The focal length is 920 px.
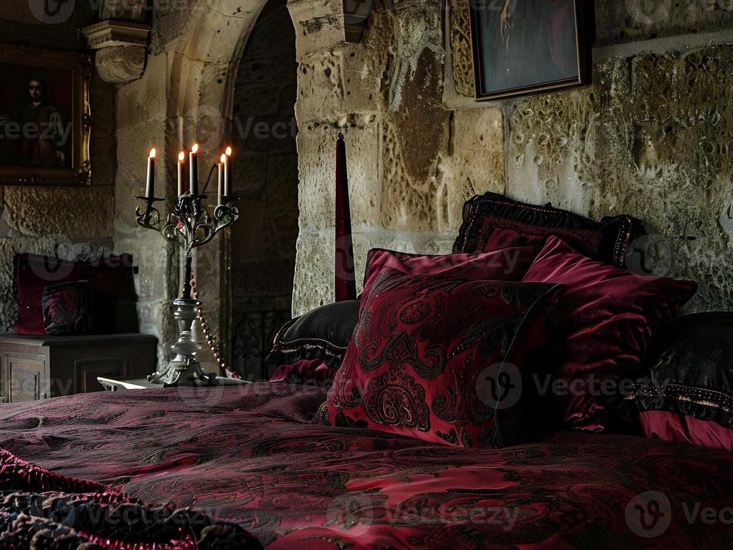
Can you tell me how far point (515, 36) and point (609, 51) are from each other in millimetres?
315

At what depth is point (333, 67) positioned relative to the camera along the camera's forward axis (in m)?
3.21

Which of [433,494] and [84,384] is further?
[84,384]

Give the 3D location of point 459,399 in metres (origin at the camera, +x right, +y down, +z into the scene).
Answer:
(0.17, 0.22, 1.68)

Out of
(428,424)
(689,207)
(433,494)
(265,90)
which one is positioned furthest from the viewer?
(265,90)

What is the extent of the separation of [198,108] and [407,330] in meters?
2.98

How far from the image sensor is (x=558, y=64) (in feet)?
8.21

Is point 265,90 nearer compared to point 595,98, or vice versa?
point 595,98

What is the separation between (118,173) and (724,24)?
325 cm

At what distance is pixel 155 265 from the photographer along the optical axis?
4452mm

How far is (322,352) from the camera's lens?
230 cm

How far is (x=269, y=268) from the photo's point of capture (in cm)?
528

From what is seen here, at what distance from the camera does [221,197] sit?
9.57ft

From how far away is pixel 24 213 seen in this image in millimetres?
4341

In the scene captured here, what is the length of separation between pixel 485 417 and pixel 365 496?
1.47 ft

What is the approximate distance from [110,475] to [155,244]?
309cm

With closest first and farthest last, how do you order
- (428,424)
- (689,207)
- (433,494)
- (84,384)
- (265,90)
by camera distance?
1. (433,494)
2. (428,424)
3. (689,207)
4. (84,384)
5. (265,90)

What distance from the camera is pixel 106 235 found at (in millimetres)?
4651

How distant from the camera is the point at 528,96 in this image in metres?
2.62

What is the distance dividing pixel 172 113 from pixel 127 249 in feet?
2.42

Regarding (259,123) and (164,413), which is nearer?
(164,413)

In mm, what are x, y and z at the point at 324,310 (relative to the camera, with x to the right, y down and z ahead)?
(-110, 91, 2396)

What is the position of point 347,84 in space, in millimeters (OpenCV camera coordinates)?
(-64, -651, 3151)
